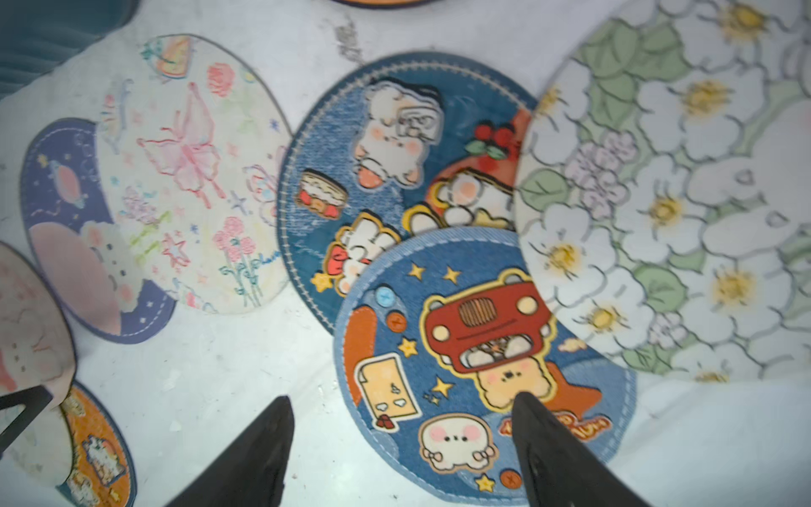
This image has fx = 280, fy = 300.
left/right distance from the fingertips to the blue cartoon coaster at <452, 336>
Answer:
3.2 centimeters to the right.
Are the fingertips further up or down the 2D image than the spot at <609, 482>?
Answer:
Up.
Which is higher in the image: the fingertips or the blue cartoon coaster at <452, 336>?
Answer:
The blue cartoon coaster at <452, 336>.
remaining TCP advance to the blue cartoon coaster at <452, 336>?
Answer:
7.7 centimeters.
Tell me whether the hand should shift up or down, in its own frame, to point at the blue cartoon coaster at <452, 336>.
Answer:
Down.
